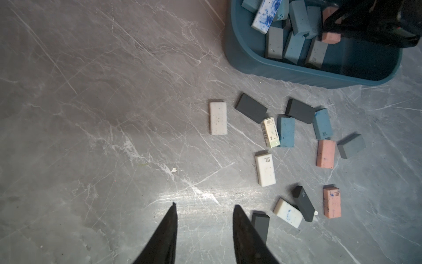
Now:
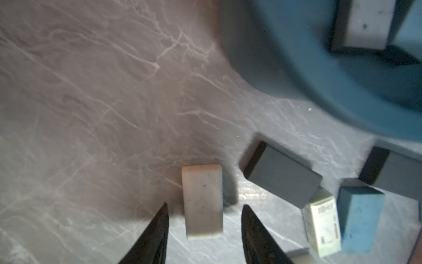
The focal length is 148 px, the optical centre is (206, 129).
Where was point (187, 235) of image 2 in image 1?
[211, 135]
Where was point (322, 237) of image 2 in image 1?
[270, 136]
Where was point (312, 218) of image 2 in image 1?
[265, 127]
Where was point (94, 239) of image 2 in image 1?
[166, 138]
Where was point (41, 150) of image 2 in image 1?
[149, 93]
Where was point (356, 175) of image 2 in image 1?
[283, 113]
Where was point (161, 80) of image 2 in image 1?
[201, 67]
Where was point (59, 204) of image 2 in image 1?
[152, 119]
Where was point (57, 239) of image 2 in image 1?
[148, 138]
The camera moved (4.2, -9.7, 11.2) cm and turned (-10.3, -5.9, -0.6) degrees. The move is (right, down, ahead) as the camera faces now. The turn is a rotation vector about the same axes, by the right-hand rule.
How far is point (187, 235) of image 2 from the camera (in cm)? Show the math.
In image 1: (211, 135)
Lens distortion: small, but non-square pixels can throw off triangulation
Depth by eye ≈ 9.5 cm
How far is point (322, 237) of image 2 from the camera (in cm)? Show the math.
In image 1: (270, 136)
Lens distortion: small, but non-square pixels can throw off triangulation
Depth by eye ≈ 10.0 cm
